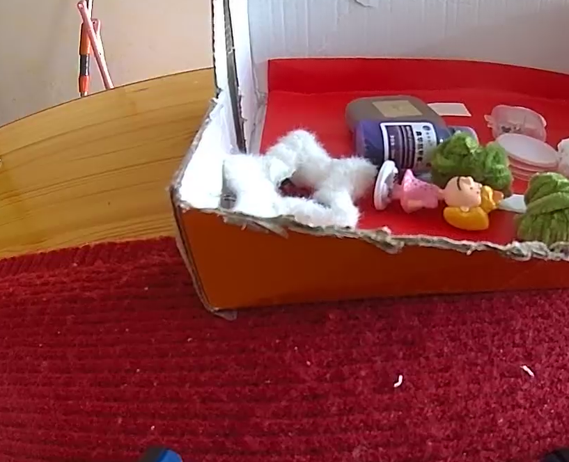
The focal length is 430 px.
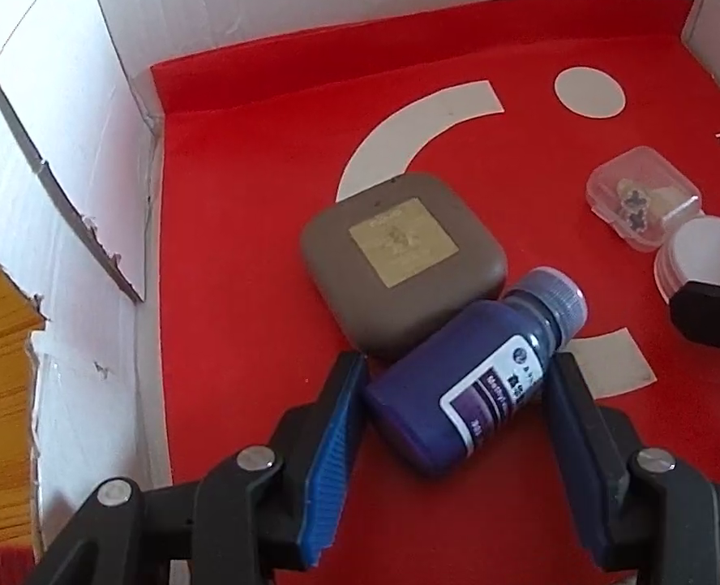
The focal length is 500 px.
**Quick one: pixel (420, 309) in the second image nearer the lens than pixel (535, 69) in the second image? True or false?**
true

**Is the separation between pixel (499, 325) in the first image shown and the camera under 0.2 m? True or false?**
true

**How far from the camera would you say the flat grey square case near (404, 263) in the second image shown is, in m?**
0.130 m

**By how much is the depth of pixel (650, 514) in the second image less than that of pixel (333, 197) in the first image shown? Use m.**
0.107 m

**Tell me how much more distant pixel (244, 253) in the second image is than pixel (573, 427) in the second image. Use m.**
0.077 m

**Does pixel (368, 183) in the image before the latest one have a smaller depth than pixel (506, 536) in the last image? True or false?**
false

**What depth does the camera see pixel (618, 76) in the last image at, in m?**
0.191 m

